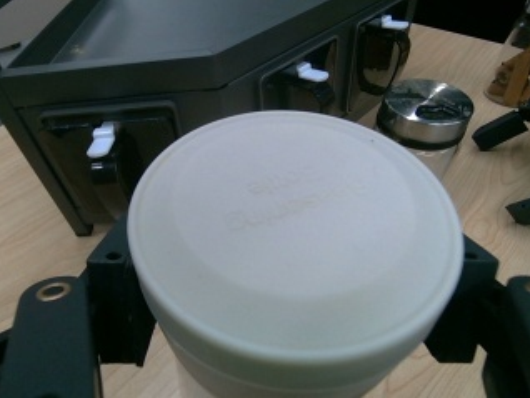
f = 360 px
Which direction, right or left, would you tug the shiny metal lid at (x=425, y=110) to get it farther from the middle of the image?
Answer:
right
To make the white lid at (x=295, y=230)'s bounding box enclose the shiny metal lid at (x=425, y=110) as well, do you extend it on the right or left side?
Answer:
right
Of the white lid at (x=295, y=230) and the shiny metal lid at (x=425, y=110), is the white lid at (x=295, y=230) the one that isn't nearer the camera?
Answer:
no
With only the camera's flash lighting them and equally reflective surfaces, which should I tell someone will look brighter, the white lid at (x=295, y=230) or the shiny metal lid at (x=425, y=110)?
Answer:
the white lid
